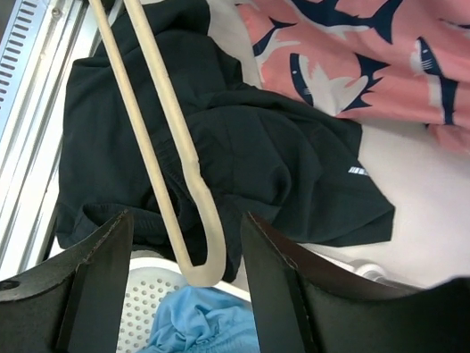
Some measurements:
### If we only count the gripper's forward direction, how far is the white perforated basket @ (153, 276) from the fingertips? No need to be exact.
11 cm

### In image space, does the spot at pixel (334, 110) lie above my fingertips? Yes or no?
yes

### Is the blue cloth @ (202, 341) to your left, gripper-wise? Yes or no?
no

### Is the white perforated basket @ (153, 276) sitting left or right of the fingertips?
left

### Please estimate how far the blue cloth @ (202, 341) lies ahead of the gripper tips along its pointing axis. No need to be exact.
3 cm

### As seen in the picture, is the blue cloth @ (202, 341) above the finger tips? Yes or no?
no

